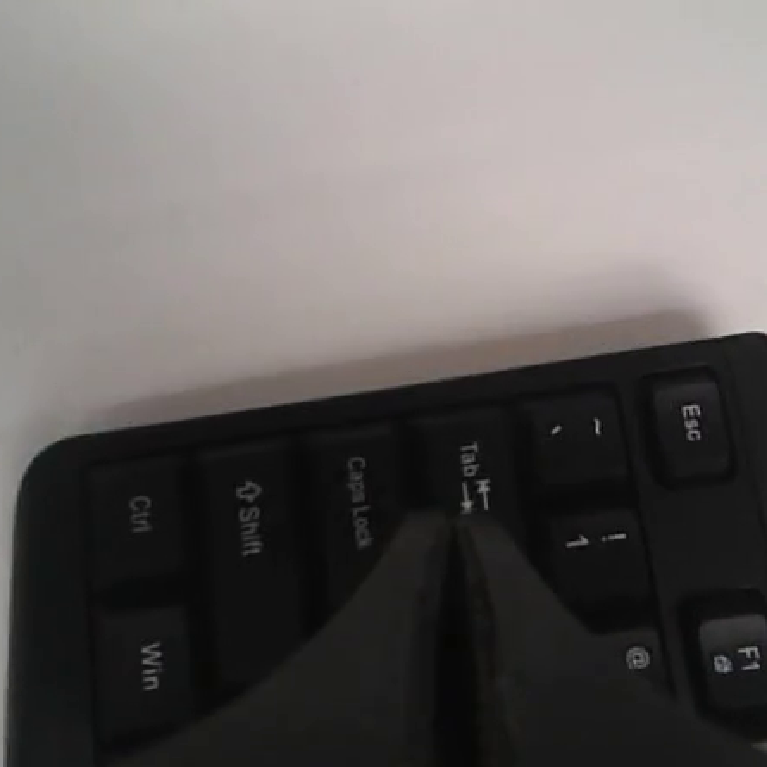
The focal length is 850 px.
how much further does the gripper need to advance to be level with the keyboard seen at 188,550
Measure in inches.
Roughly 1.0 in ahead of the tips.
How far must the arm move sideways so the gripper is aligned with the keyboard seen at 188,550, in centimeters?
My estimate is 4.4 cm to the left.
